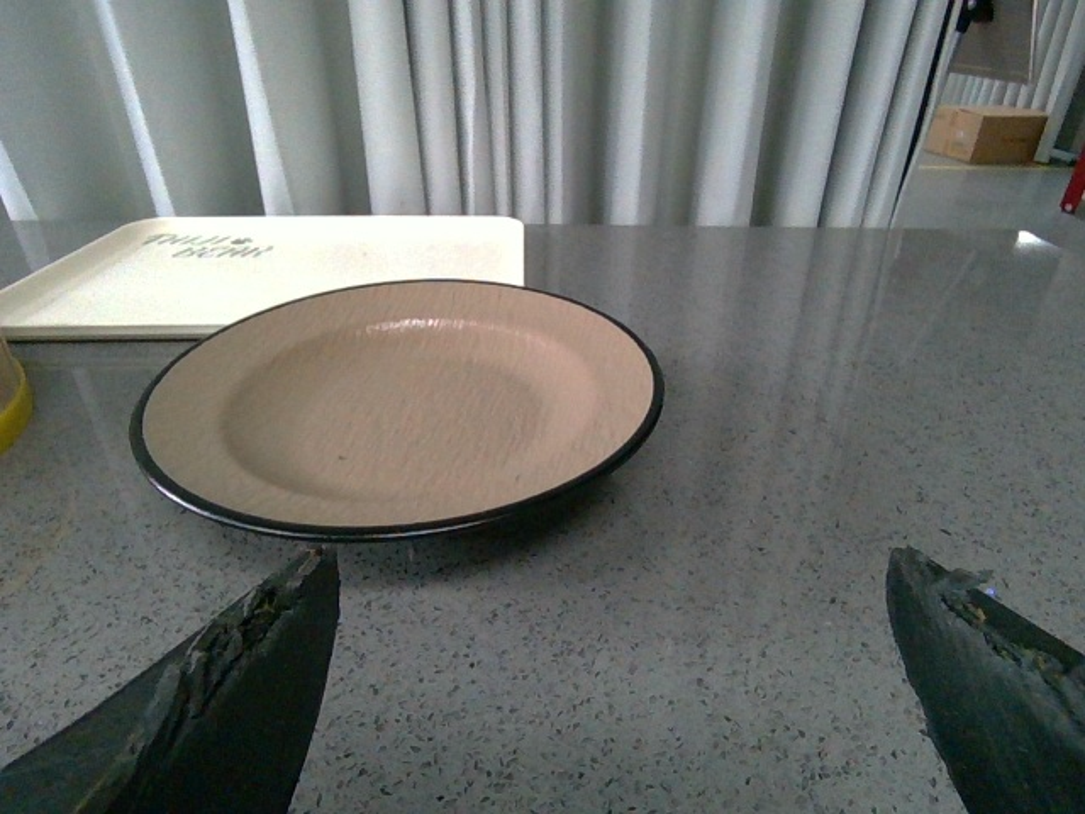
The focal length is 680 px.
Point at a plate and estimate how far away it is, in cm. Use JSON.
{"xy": [399, 397], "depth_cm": 34.1}
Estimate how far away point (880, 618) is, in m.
0.243
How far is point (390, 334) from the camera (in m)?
0.376
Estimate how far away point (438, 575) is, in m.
0.258
